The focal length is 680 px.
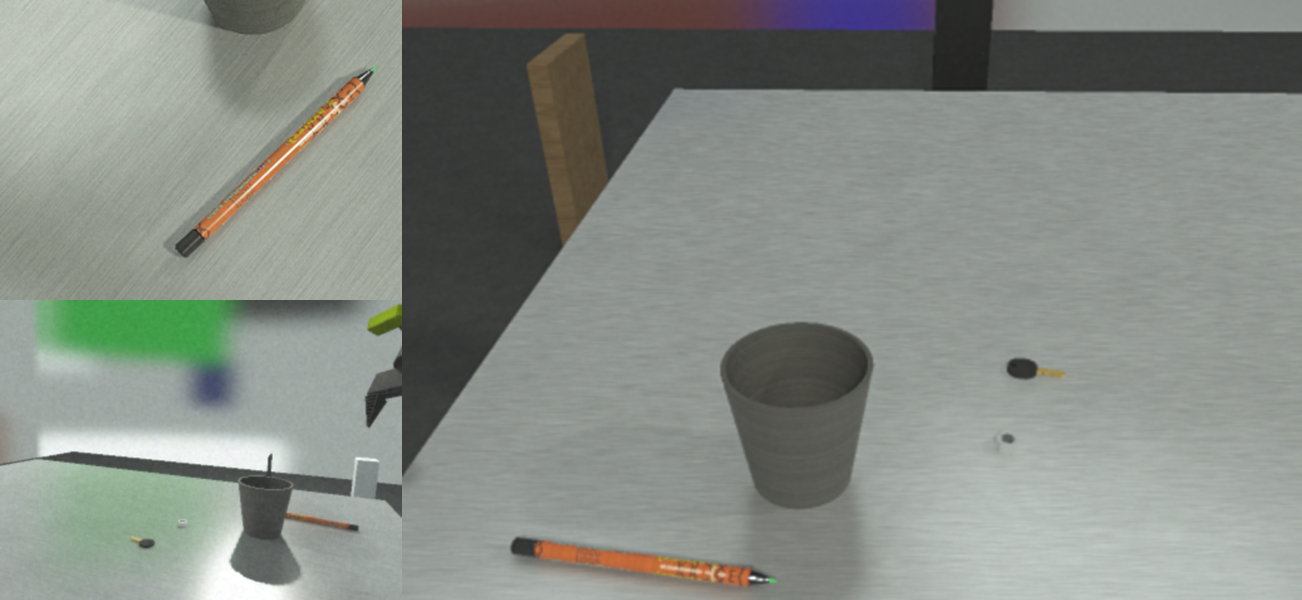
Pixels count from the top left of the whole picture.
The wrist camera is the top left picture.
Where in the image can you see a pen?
(273, 165)

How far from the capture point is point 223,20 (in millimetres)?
387

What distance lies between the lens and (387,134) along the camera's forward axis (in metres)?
0.359

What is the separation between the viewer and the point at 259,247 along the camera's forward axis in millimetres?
346

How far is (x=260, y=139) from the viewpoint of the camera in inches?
14.52

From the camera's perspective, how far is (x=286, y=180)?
35.7cm
